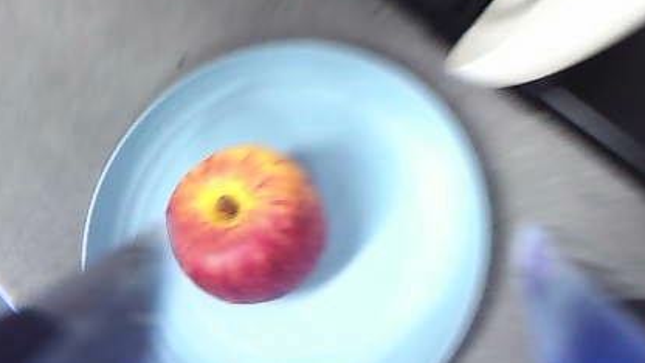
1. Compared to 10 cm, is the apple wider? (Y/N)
N
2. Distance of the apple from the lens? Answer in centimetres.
30.4 cm
